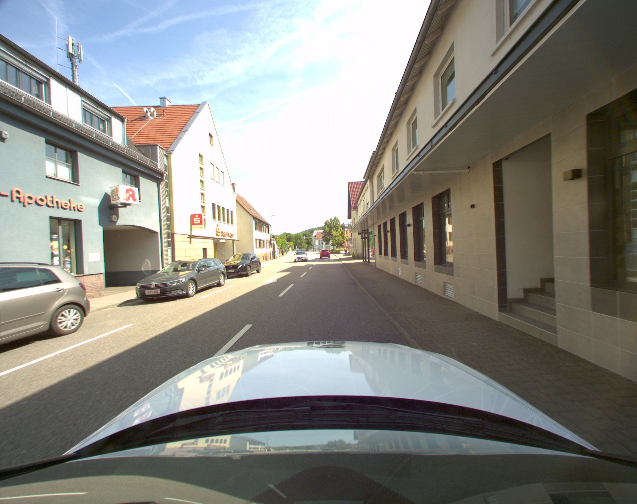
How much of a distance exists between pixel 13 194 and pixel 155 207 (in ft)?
20.3

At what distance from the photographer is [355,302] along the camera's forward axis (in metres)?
6.90

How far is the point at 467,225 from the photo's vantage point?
16.9 feet

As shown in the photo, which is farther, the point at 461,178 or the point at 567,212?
the point at 461,178

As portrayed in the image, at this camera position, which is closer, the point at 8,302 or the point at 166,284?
the point at 8,302

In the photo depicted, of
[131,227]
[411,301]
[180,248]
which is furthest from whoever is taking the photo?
[180,248]

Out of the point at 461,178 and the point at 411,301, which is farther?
the point at 411,301

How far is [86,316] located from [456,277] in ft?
28.5

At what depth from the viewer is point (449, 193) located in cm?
592

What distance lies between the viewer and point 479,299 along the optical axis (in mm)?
4853

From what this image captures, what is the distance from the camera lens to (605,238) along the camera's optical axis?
8.97 ft

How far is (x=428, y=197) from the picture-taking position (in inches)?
286

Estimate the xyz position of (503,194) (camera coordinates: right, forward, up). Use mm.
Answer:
(3551, 4692, 1094)

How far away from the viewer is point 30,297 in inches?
176

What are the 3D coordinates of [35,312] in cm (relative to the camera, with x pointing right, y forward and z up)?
(-544, 451, -115)

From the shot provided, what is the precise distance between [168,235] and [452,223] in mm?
15746

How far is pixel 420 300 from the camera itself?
6251mm

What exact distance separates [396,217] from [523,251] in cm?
790

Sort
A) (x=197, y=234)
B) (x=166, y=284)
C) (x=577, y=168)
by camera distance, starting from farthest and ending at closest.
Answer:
1. (x=197, y=234)
2. (x=166, y=284)
3. (x=577, y=168)

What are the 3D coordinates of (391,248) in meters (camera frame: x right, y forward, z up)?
(3.65, 12.68, 0.12)

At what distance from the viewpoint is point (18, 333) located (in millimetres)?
4204

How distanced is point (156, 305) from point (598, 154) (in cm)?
1042

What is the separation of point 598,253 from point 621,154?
130cm
